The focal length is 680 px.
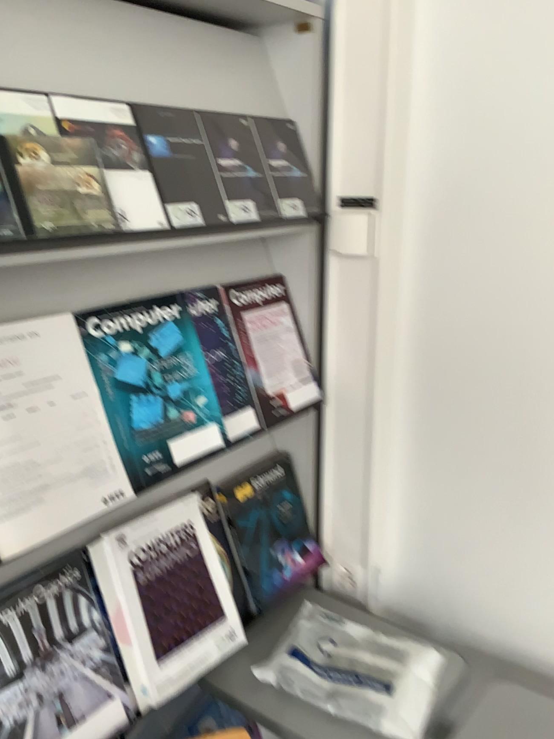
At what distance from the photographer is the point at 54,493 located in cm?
87

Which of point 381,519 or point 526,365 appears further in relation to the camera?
point 381,519

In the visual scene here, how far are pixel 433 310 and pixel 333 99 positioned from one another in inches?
18.2

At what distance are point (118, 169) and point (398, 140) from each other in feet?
1.81

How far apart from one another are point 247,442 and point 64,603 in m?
0.39

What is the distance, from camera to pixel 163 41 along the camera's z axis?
41.5 inches

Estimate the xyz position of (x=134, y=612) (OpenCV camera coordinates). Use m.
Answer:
(-0.22, 0.38, 1.08)

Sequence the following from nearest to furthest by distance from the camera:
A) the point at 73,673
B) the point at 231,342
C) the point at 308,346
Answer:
1. the point at 73,673
2. the point at 231,342
3. the point at 308,346

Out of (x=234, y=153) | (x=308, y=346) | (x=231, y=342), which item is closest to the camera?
(x=234, y=153)

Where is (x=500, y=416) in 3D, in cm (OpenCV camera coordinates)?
(41, 9, 127)

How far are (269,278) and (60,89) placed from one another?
55 centimetres

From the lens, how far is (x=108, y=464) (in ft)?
3.09

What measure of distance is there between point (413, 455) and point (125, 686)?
2.25 ft

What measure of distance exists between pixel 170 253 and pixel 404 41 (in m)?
0.55

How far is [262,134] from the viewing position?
3.83 feet

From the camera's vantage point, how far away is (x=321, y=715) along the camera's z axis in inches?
44.9

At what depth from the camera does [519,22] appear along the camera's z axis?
3.60ft

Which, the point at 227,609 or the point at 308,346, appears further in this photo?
the point at 308,346

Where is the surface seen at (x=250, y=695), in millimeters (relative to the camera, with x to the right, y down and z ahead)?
(-46, 561, 1191)

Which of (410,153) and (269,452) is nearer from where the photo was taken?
(410,153)

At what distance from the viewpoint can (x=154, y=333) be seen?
1.06 metres

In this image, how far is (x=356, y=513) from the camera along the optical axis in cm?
148

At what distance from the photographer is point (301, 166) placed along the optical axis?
1.25 meters
